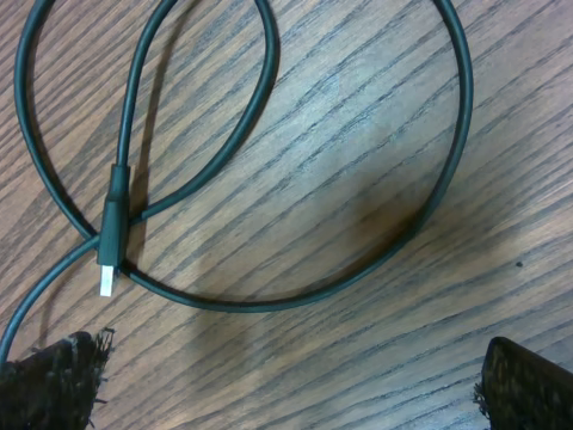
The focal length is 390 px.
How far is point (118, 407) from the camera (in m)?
0.166
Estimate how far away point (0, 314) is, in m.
0.174
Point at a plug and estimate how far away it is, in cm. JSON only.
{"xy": [114, 234], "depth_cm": 14.6}
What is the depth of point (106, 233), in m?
0.146
